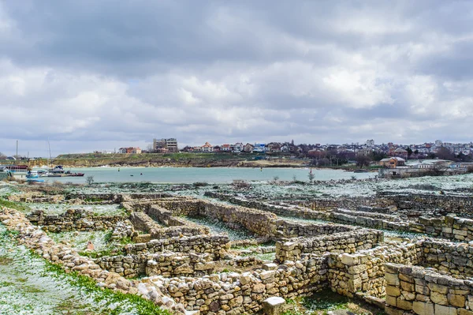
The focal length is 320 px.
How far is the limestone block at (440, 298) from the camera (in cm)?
656.2
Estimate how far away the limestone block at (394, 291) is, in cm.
724.4
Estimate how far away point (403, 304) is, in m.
7.039
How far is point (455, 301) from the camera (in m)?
6.383
